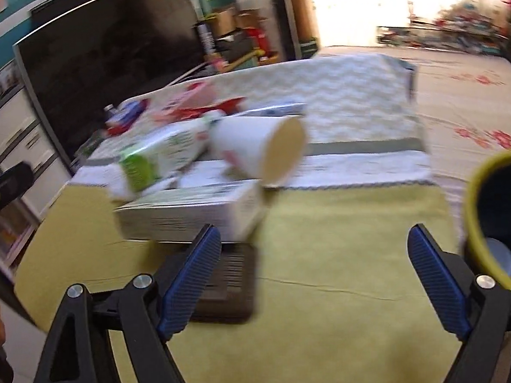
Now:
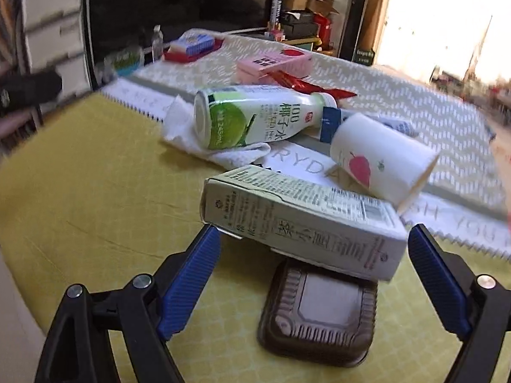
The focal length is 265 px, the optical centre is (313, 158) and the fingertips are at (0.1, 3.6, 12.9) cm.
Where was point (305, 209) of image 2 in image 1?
[163, 206]
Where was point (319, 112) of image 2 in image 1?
[208, 128]
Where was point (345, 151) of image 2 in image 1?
[221, 152]
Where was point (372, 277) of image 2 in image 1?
[225, 240]
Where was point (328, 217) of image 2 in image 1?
[176, 206]
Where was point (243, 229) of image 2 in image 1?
[143, 234]
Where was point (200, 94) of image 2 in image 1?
[119, 156]
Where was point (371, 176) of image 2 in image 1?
[238, 163]
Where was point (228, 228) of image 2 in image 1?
[138, 237]
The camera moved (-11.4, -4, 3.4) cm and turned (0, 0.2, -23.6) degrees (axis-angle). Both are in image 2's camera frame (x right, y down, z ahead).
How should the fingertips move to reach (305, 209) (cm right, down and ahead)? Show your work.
In image 1: (163, 206)
Lens distortion: too large to triangulate
Depth ≈ 13.8 cm
Right of the camera = (x - centre x) × depth / focal length = (305 - 313) × 13.8 / 265 = -0.4 cm
Down from the camera = (y - centre y) × depth / focal length = (209 - 158) × 13.8 / 265 = 2.7 cm
Offset = (right, down, depth) - fingertips = (-0.4, 2.7, 13.8) - (0.1, 3.6, 12.9) = (-0.5, -0.9, 0.9) cm
Would closing now pinch that exact spot? maybe
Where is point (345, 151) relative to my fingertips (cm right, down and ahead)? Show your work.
In image 1: (221, 152)
Lens distortion: small
Corrected for the turn = (221, 152) rotated by (0, -0.2, 23.6) degrees = (230, 115)
Shift in x = 230 - 345 = -115 px
Pixels from centre = 230 - 313 = -83 px
Depth = (focal length × move right - pixels from centre × move ahead) / shift = (265 × (-11.4) - (-83) × 3.4) / (-115) = (-3021 - (-282.2)) / (-115) = -2738.8 / (-115) = 23.8 cm
Right of the camera = (x - centre x) × depth / focal length = (345 - 313) × 23.8 / 265 = 2.9 cm
Down from the camera = (y - centre y) × depth / focal length = (151 - 158) × 23.8 / 265 = -0.6 cm
Offset = (right, down, depth) - fingertips = (2.9, -0.6, 23.8) - (0.1, 3.6, 12.9) = (2.8, -4.2, 10.9) cm
Would closing now pinch that exact spot? no
